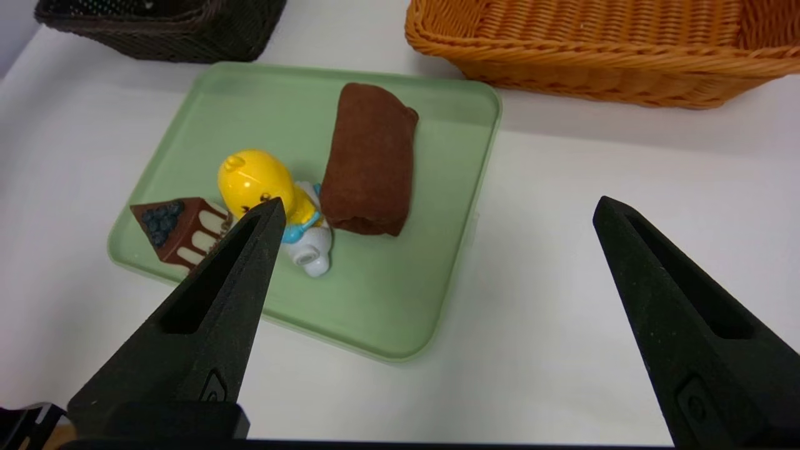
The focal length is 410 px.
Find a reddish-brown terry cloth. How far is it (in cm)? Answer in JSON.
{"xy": [365, 194], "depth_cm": 31.6}
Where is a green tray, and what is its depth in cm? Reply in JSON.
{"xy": [262, 107], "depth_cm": 46.9}
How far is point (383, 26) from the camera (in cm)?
47.0
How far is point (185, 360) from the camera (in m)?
0.067
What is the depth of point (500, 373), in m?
0.299
